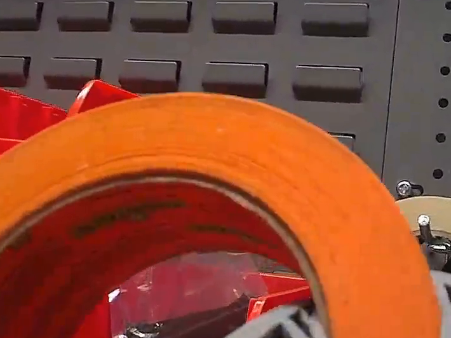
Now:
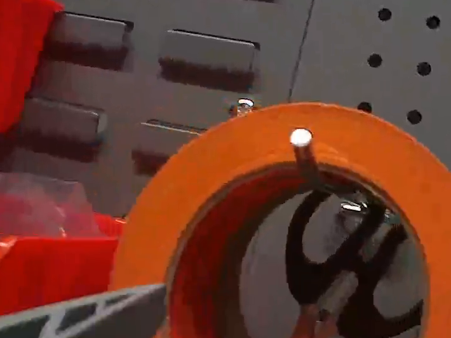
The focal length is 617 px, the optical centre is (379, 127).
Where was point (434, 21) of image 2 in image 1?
out of view
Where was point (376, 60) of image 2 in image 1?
[441, 137]
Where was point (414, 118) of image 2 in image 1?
out of view
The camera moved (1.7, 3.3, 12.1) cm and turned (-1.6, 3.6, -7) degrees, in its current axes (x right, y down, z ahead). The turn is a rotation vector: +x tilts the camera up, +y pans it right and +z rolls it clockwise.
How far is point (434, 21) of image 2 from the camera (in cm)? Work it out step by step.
Same point in image 1: out of view, so can't triangulate
Depth by eye ≈ 31.8 cm
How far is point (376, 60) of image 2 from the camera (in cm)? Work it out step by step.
Same point in image 1: (441, 137)
Lens distortion: small
Corrected for the turn = (441, 137) rotated by (1.6, -3.6, 7) degrees = (401, 125)
Disparity in y = 125 − 60 = 65 px
Pixels from centre = 125 − 127 = -2 px
Depth = (focal length × move down − pixels from centre × move ahead) ÷ disparity = (617 × 3.3 − (-2) × 12.1) ÷ 65 = (2036.1 − (-24.2)) ÷ 65 = 2060.3 ÷ 65 = 31.7 cm
